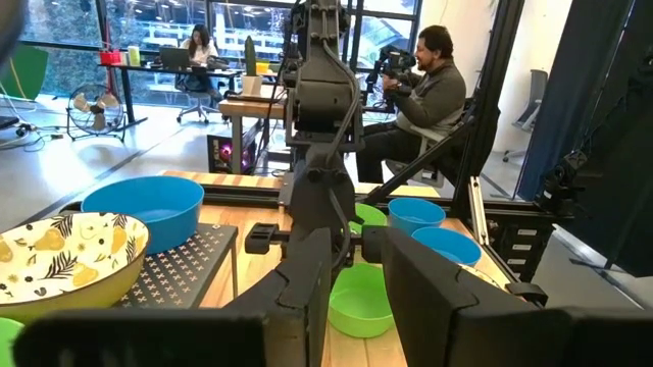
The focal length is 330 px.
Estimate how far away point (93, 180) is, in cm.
270.1
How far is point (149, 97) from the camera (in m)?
4.05
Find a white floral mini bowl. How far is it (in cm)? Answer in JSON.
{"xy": [71, 255], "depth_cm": 29.8}
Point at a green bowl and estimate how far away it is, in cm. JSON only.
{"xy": [359, 305], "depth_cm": 49.0}
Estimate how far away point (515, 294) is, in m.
0.54
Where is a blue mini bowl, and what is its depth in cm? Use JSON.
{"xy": [452, 244], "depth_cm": 62.3}
